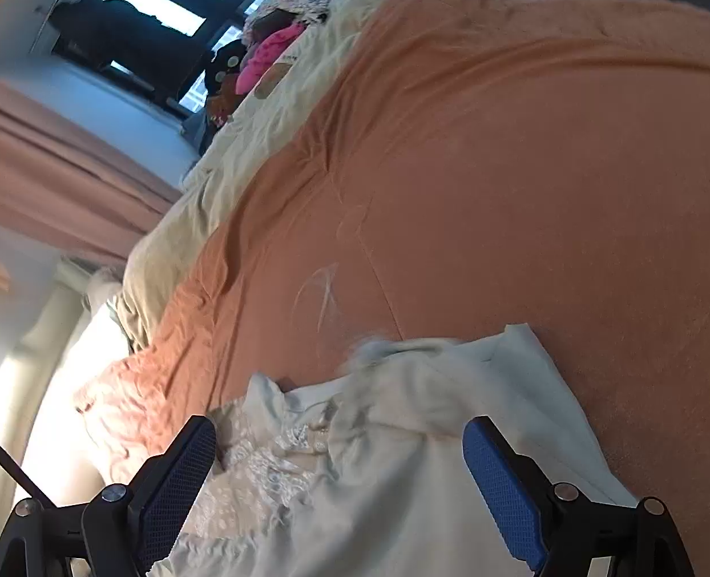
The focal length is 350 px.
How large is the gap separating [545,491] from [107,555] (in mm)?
102

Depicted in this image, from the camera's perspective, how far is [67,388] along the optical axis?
3.134 ft

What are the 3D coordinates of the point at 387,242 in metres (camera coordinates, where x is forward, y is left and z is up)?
(0.319, -0.029, 0.041)

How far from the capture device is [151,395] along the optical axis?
75.8 cm

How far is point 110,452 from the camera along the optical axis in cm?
77.8

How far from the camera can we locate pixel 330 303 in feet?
1.127

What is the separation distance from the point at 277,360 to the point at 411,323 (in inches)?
7.15

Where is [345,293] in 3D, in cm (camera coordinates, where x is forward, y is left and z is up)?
(33.1, 0.9, -0.5)

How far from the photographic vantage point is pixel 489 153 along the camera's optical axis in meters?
0.270

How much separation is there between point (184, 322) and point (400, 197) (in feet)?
2.055

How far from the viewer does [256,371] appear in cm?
36.6

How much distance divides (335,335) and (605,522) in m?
0.268

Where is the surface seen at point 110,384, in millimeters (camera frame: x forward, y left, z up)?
(859, 725, -266)

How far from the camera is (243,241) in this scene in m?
0.668

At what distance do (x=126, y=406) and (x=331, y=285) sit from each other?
814 mm

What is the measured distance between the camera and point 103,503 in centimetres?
5.9

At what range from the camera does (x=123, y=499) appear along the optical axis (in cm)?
6.1

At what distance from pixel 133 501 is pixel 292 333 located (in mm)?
312
